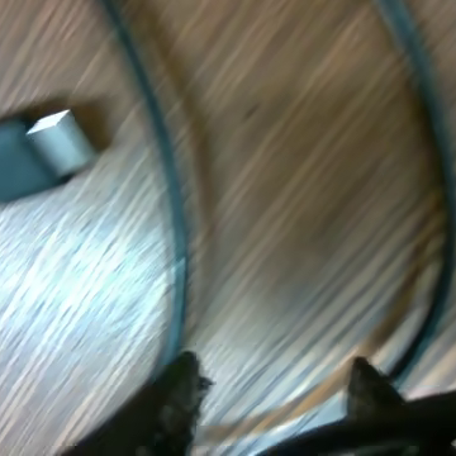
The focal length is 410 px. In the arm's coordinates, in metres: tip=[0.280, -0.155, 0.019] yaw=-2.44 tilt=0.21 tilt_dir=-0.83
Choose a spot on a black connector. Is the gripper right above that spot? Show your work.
Black connector: pixel (14, 158)
Spot straight below the gripper: (276, 312)
Gap right in the picture: about -0.068 m
Gap up in the picture: about 0.047 m
Picture right, in the arm's axes = (cos(yaw), sin(yaw)) = (cos(-2.44), sin(-2.44)) = (-0.764, -0.645)
Picture up, in the arm's axes = (-sin(yaw), cos(yaw)) = (0.645, -0.764)
Move = gap right * picture right + gap up * picture up = -0.068 * (-0.764, -0.645) + 0.047 * (0.645, -0.764) = (0.082, 0.008) m
Goal = tip + move = (0.280, -0.155) + (0.082, 0.008) = (0.362, -0.147) m
Distance to move = sqrt(0.082^2 + 0.008^2) = 0.082 m
Lined up (within 0.02 m)? 0.082 >= 0.02, so no
